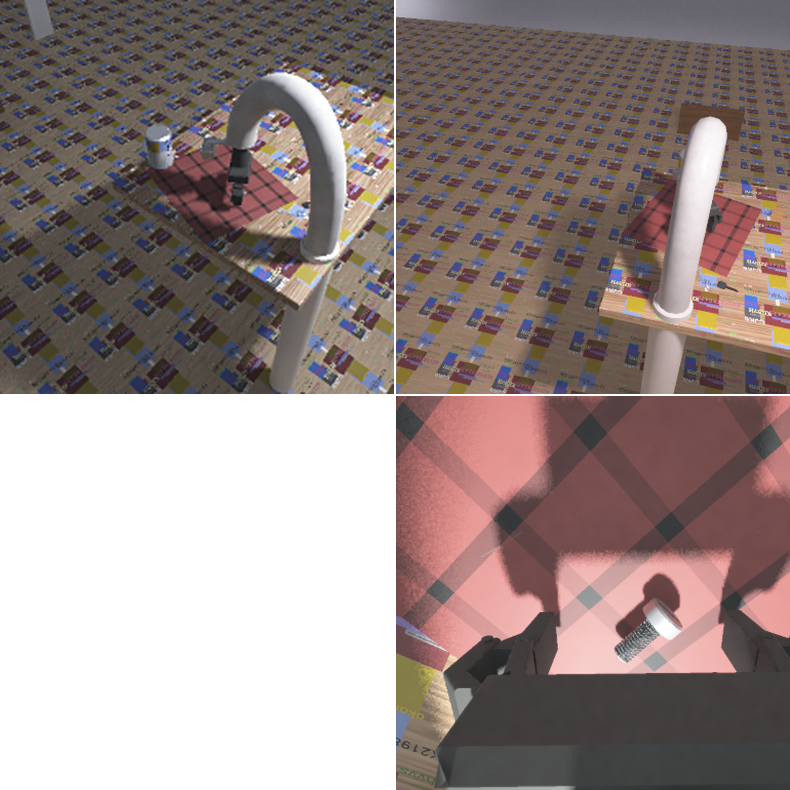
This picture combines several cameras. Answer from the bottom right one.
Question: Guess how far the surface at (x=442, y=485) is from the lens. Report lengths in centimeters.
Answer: 14.3 cm

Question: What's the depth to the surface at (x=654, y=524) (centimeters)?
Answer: 14.0 cm

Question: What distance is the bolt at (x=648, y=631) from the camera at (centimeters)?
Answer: 14.5 cm

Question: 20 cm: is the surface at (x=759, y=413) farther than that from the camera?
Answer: No

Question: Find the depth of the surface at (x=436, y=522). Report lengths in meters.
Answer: 0.151 m

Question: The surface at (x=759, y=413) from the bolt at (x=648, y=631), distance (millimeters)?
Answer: 115 mm

